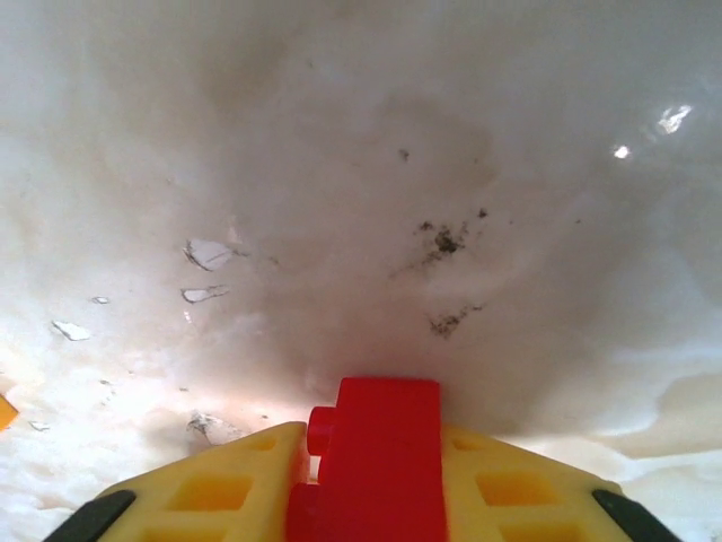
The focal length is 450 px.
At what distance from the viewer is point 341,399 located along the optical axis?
8.5cm

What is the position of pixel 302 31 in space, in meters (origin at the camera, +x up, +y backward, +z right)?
(0.030, -0.054, -0.007)

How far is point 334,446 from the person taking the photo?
0.08 metres

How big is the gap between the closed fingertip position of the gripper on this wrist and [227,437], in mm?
42

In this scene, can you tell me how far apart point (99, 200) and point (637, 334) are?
9.3 centimetres

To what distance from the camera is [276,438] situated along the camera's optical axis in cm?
8.1

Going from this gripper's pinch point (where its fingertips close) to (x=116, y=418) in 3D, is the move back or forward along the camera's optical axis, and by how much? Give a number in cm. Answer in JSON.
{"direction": "forward", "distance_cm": 2.8}

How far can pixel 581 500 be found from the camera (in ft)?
0.20

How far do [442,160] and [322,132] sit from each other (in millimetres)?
17

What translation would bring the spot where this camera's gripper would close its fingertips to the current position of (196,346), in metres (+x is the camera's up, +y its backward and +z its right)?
(0.020, -0.002, -0.036)

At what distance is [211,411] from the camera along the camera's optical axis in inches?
4.30

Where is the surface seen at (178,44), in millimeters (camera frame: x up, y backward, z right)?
(30, -58, -24)

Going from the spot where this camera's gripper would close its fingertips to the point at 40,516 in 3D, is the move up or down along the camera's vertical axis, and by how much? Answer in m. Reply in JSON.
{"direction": "down", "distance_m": 0.065}

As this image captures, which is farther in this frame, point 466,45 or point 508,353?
point 508,353

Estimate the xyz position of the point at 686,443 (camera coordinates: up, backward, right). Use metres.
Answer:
(-0.032, -0.084, 0.062)

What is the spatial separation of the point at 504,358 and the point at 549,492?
0.02m

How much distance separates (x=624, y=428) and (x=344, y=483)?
2.19 inches

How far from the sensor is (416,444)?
0.08 meters

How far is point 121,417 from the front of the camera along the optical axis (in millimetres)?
120

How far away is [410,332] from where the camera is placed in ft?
0.27

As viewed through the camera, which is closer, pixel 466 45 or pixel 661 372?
pixel 466 45

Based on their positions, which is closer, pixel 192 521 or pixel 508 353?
pixel 192 521

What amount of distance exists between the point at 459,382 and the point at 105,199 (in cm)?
7.2

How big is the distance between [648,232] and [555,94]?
0.079 ft

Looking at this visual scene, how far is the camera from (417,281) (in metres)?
0.07
